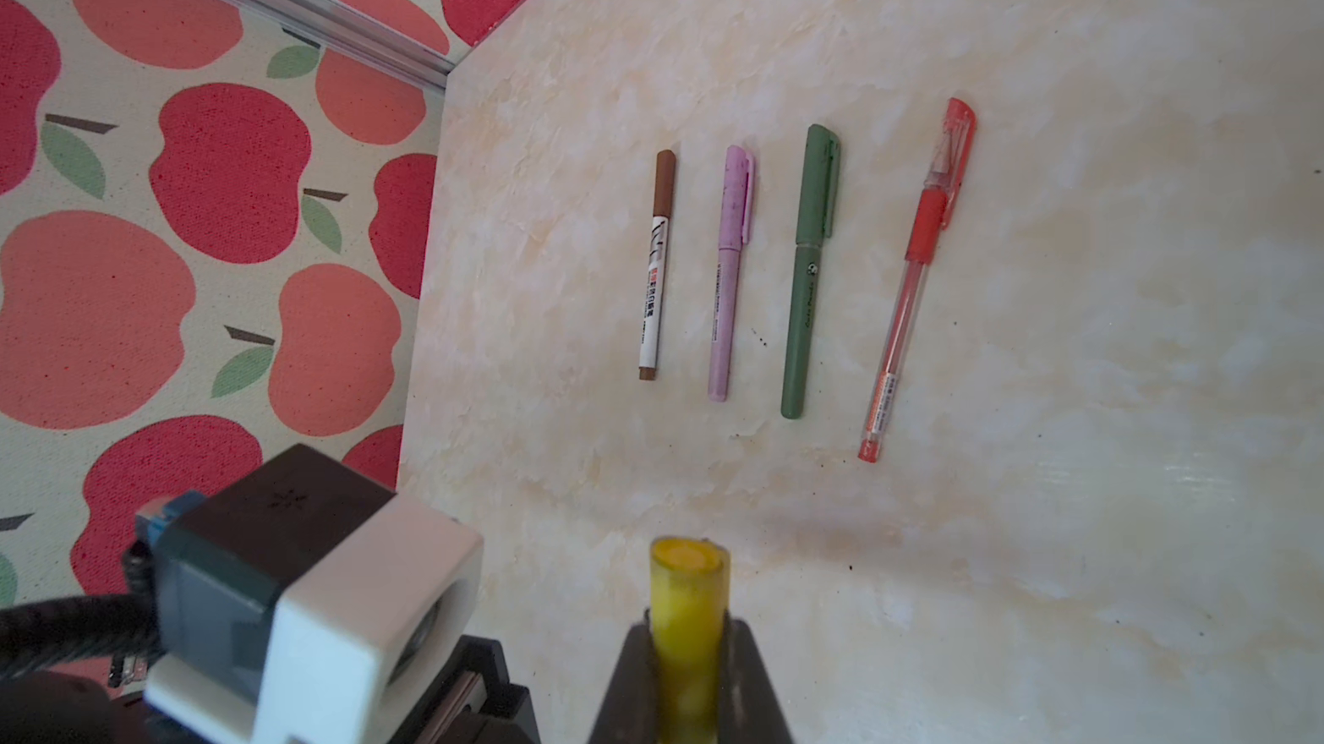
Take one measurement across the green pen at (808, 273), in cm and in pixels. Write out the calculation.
Real size ≈ 13.6 cm
Edge pixels: (793, 418), (825, 128)
Size in the image = √((825 - 793)² + (418 - 128)²) = 292 px
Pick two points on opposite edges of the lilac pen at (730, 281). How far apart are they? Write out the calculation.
Real size ≈ 13.5 cm
Edge pixels: (721, 400), (741, 148)
Size in the image = √((741 - 721)² + (400 - 148)²) = 253 px
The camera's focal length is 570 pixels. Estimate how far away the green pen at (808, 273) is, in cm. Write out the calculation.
Depth = focal length · real size / size in the image = 570 · 13.6 / 292 = 26.5 cm
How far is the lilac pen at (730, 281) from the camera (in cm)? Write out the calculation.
Depth = focal length · real size / size in the image = 570 · 13.5 / 253 = 30.4 cm
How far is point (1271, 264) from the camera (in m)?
0.173
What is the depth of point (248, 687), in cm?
10.0
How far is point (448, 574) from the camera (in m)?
0.105
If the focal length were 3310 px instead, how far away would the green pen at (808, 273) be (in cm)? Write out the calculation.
Depth = focal length · real size / size in the image = 3310 · 13.6 / 292 = 154.2 cm
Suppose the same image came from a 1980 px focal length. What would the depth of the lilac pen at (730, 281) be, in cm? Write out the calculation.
Depth = focal length · real size / size in the image = 1980 · 13.5 / 253 = 105.7 cm
